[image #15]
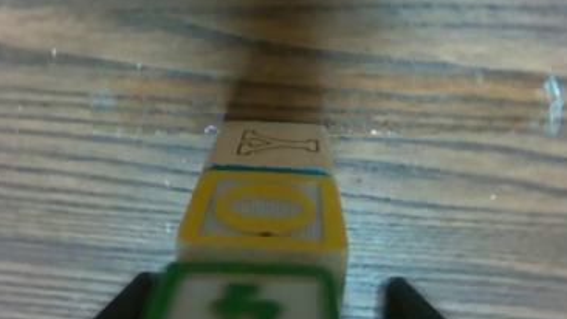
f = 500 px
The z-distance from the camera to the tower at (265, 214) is 3.8 in.
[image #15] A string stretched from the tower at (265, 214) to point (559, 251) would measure 4.2 in.
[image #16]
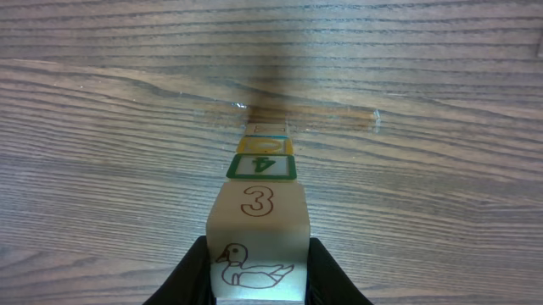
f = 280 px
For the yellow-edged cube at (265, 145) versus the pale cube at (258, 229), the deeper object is the yellow-edged cube.
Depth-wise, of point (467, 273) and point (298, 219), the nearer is point (298, 219).
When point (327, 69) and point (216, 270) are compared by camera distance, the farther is point (327, 69).
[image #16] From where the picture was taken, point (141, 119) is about 7.8 in away.
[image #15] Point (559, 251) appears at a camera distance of 6.0 in.
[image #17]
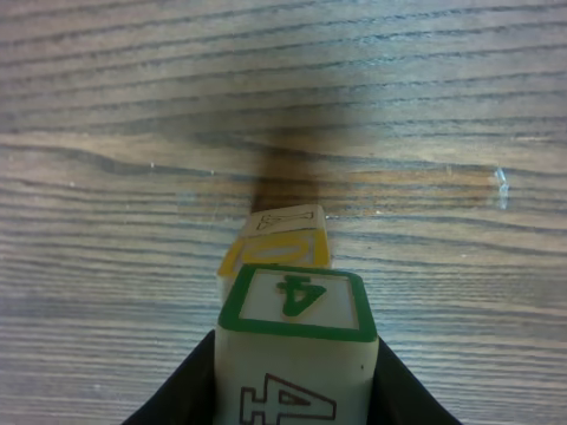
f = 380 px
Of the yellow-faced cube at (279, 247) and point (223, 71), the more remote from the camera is point (223, 71).
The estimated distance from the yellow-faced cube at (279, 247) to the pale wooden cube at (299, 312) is 1.5 in.
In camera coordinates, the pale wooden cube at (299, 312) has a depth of 3.1 in.
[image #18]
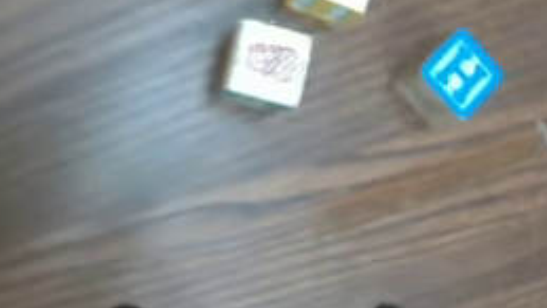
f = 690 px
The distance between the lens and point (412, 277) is 12.9 in.
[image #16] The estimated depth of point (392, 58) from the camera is 7.0 in.
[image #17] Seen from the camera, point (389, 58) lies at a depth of 5.4 in.
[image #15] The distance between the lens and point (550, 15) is 5.0 in.
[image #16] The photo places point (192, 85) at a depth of 7.4 in.
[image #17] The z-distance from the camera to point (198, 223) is 6.3 in.
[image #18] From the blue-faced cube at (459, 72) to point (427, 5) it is 1.9 in.
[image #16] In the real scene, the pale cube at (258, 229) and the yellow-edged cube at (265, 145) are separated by 2.6 in, point to point.
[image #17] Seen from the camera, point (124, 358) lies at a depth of 7.1 in.
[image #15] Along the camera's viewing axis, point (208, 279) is 3.1 in out.
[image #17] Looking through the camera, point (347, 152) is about 5.8 in away.
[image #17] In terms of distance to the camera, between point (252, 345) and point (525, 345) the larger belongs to point (525, 345).
